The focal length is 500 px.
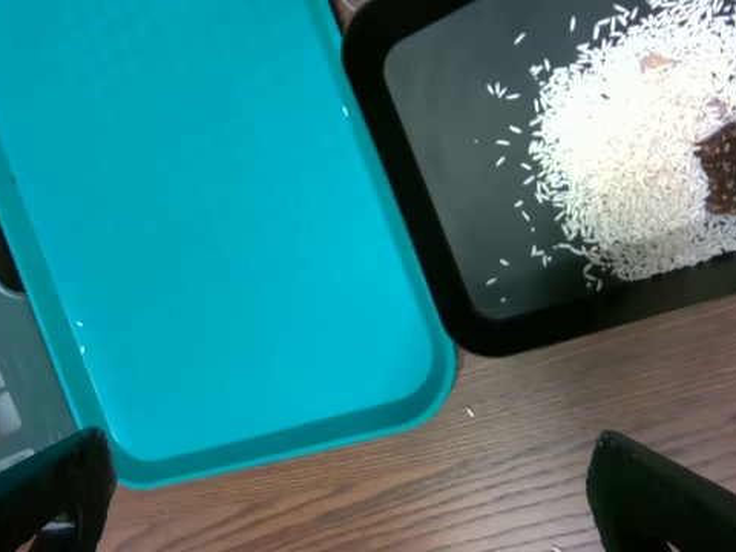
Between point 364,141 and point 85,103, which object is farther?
point 85,103

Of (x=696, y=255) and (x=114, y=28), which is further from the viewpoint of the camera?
(x=114, y=28)

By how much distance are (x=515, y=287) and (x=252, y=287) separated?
166 mm

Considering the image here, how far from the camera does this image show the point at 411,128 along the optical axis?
280mm

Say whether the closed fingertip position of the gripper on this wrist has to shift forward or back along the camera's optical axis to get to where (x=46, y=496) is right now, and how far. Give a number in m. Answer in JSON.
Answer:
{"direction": "back", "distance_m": 0.021}

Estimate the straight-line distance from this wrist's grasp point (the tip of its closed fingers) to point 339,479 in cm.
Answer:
25.9

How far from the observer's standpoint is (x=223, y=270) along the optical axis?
13.12 inches

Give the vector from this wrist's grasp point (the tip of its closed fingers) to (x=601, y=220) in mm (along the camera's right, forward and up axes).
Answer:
(123, 164, 63)

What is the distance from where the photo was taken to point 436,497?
1.028ft

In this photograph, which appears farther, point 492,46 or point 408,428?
point 408,428

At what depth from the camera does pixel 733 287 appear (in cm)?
23.8

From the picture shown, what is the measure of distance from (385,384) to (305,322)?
6.4cm

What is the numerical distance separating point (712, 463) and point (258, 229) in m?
0.286

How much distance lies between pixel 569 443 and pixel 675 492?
0.756 ft

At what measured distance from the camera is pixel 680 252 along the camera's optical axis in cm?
25.0

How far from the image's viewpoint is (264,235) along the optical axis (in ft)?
1.047

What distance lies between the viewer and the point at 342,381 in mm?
319

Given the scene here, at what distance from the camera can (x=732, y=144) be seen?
23.6 cm

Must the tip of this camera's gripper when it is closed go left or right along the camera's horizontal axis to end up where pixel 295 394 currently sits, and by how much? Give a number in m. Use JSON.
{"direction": "left", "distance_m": 0.045}

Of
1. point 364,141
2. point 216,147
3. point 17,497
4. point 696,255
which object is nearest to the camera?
point 17,497

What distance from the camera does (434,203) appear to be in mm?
284

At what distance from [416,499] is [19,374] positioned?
299 millimetres

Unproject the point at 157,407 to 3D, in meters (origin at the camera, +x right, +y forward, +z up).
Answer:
(-0.160, 0.370, -0.099)

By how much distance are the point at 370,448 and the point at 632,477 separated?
255 mm

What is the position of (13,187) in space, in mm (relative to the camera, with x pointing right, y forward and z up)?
(-281, 379, 70)

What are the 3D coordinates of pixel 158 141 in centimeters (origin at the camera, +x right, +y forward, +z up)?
(-14.3, 33.3, 9.2)

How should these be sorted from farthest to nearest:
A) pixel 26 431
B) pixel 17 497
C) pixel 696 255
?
1. pixel 26 431
2. pixel 696 255
3. pixel 17 497
